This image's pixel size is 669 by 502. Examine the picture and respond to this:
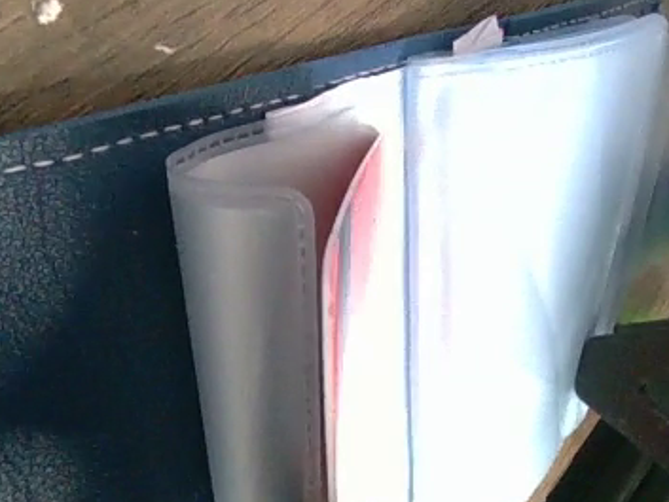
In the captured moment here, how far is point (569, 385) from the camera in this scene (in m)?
0.175

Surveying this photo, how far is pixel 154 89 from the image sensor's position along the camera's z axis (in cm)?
8.7

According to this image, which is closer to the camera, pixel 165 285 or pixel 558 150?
pixel 165 285

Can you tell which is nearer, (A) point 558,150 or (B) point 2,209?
(B) point 2,209

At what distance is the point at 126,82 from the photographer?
0.084 m

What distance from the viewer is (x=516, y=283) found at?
0.146 metres

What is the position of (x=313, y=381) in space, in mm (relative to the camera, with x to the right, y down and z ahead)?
(-3, 17, 93)

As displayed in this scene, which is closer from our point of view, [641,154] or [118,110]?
[118,110]

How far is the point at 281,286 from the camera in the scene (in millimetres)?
89

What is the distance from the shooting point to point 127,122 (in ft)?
0.276

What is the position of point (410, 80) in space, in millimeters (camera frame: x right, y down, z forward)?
(11, -26, 114)

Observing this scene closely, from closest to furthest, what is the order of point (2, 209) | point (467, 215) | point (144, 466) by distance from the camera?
1. point (2, 209)
2. point (144, 466)
3. point (467, 215)

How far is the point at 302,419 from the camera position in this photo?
0.094m

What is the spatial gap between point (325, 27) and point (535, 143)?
0.168ft

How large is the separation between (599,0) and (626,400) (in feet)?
0.282

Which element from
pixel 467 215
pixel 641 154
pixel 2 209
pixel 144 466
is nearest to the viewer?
pixel 2 209

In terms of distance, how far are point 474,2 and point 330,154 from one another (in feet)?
0.133

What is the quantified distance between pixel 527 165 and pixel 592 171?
2.3 cm

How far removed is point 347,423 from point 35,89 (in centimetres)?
7.7

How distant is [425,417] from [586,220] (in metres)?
0.054

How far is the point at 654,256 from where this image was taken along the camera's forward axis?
20.2cm

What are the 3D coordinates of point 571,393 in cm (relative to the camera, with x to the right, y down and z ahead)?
(5.7, 3.4, 17.8)

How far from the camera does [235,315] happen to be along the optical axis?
0.091m
